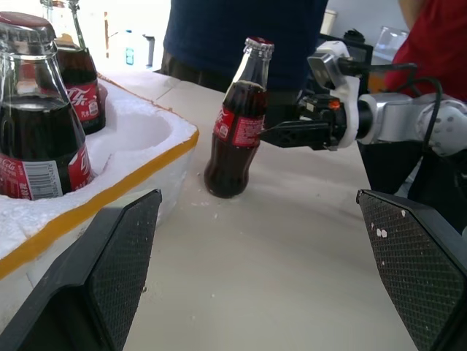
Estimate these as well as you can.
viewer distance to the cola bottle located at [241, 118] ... 30.1 centimeters
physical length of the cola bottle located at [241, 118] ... 18.0 centimeters
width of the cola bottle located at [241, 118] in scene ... 4.8 centimeters
